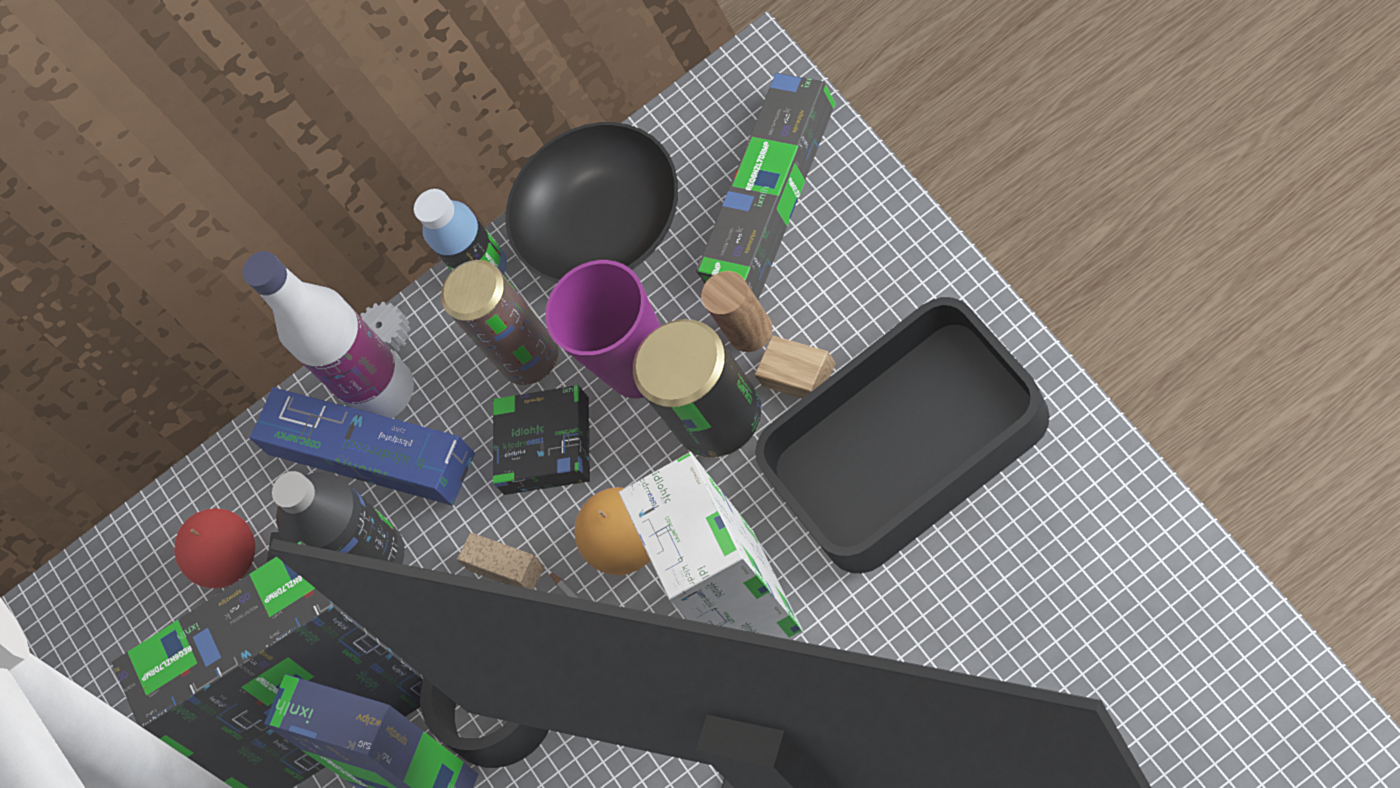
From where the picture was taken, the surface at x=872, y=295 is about 2.22 m away.
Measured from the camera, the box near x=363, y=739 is 1.99 m away.
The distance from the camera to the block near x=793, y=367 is 2.18 m.
